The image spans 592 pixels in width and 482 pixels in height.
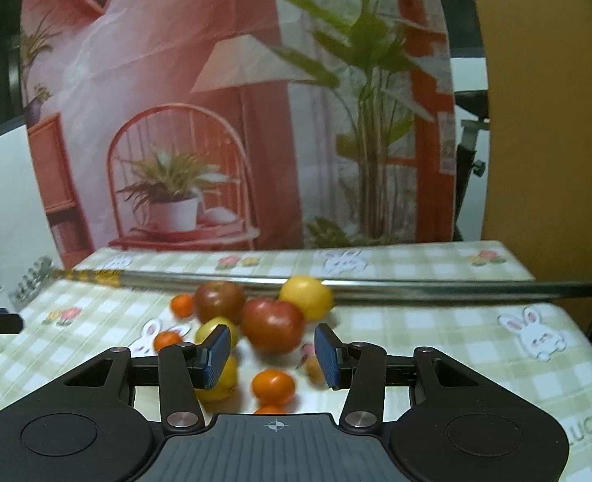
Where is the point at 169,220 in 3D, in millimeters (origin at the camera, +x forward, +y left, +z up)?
(769, 340, 57)

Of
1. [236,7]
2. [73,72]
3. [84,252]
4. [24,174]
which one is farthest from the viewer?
[24,174]

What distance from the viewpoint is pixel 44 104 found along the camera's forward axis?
2.041ft

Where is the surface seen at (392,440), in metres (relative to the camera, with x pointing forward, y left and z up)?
(0.048, -0.020, -0.039)

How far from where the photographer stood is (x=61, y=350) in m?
0.315

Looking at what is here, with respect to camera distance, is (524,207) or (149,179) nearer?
(524,207)

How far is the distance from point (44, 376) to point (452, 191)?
0.876 metres

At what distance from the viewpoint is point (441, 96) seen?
23.28 inches

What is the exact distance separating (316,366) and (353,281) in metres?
0.146

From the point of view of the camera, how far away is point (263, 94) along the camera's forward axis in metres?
0.628

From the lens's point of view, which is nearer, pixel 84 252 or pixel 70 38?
pixel 70 38

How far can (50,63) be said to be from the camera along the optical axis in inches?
22.52

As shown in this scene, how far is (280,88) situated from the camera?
620mm

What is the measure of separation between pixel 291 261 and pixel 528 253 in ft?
1.478

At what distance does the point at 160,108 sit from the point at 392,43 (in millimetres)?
565

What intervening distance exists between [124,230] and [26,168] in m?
0.794

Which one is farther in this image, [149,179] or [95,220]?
[95,220]

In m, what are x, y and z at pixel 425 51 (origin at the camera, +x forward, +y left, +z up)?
(0.552, -0.302, 0.436)

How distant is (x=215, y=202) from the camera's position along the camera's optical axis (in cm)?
74.4

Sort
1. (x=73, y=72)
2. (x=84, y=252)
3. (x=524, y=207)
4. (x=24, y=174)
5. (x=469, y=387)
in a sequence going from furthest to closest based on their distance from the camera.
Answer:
(x=24, y=174)
(x=84, y=252)
(x=73, y=72)
(x=524, y=207)
(x=469, y=387)

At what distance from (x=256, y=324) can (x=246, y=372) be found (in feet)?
0.178

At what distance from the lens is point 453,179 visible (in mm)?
663

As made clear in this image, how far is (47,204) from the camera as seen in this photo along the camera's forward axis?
29.69 inches
